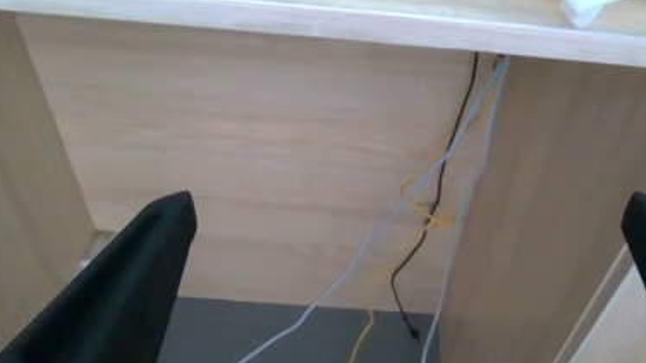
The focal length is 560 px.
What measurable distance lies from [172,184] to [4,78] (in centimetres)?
32.6

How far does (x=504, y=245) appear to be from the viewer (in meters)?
0.814

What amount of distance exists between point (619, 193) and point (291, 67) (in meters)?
0.578

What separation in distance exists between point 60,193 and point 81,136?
0.360 feet

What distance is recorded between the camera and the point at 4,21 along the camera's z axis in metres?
0.908

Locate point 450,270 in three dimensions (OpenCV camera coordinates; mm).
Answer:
(267, 186, 1168)

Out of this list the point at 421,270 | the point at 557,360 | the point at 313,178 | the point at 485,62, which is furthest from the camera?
the point at 421,270

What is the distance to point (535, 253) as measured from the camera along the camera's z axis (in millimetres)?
684

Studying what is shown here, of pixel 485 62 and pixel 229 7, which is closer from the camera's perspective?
pixel 229 7

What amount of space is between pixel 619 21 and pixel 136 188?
0.967 metres

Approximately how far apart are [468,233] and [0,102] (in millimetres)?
783

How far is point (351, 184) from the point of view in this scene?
42.47 inches

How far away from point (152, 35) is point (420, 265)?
0.670 m

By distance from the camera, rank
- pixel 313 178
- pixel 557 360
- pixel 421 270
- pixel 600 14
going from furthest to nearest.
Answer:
pixel 421 270, pixel 313 178, pixel 557 360, pixel 600 14

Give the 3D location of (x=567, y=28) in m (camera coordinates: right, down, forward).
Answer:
(0.142, -0.088, 0.330)

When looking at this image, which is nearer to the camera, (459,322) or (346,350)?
(459,322)

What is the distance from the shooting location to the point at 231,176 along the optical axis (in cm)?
109.7

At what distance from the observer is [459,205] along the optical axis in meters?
1.080

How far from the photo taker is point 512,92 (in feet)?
2.761

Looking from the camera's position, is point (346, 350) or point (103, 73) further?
point (346, 350)

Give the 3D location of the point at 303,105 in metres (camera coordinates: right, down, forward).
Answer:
(-0.029, -0.123, 0.981)

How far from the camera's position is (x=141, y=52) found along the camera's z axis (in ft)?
3.122

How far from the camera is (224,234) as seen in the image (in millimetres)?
1202
